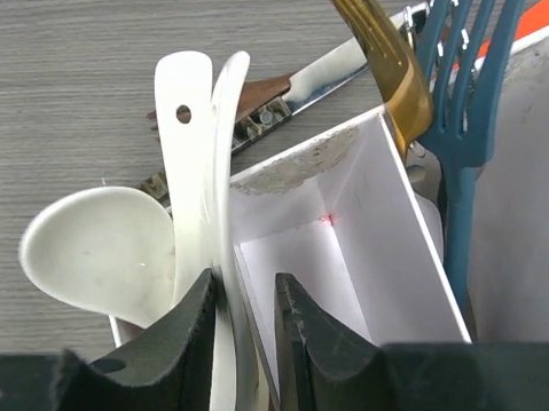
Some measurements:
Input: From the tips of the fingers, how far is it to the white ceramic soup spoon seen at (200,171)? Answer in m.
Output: 0.041 meters
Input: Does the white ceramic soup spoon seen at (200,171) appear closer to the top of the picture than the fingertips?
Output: yes
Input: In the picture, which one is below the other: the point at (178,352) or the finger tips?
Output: the point at (178,352)
